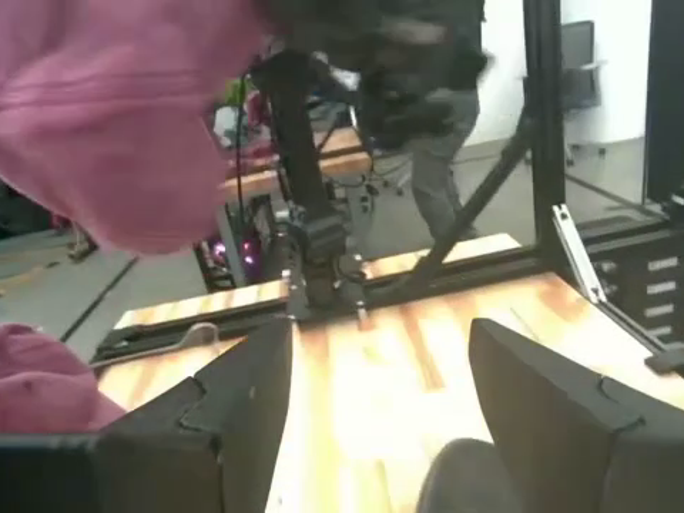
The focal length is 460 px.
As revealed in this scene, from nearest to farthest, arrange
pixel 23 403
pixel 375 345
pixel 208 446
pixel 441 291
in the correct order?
pixel 208 446, pixel 23 403, pixel 375 345, pixel 441 291

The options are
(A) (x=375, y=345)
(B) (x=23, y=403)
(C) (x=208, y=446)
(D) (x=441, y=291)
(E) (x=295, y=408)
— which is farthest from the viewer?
(D) (x=441, y=291)

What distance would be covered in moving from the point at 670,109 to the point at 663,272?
96.26 inches

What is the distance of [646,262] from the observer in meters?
0.72

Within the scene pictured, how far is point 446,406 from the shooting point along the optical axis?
1.643 ft

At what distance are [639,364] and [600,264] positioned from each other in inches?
10.28

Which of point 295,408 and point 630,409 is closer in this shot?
point 630,409

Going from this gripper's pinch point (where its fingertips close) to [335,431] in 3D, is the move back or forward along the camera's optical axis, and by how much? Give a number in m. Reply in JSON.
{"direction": "forward", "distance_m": 0.393}

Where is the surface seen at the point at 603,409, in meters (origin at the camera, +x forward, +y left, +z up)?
(0.064, -0.037, -0.022)

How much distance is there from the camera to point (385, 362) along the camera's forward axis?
59.7 cm

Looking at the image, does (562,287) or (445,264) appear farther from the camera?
(445,264)

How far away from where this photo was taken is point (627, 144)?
368.7 cm

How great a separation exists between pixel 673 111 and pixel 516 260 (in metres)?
2.53

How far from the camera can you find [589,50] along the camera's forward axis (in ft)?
12.18

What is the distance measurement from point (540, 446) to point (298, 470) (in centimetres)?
43.2

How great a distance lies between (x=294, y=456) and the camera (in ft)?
1.57

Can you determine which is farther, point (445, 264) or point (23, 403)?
point (445, 264)

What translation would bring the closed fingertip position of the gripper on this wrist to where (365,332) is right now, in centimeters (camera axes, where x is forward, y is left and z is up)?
(56.4, -2.4, -9.1)

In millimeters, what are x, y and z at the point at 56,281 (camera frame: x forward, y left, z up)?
(3909, 2439, -213)

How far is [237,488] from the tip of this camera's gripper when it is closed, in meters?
0.05

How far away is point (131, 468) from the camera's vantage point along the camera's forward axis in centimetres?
3.9

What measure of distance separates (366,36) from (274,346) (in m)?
0.24

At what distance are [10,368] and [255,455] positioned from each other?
0.50m

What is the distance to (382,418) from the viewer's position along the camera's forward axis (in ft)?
1.66

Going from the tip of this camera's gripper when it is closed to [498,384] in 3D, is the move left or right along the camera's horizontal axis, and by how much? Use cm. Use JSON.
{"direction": "right", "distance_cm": 2.1}

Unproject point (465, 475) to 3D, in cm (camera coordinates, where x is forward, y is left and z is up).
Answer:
(38.3, -10.3, -18.4)

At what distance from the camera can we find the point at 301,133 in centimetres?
62.0
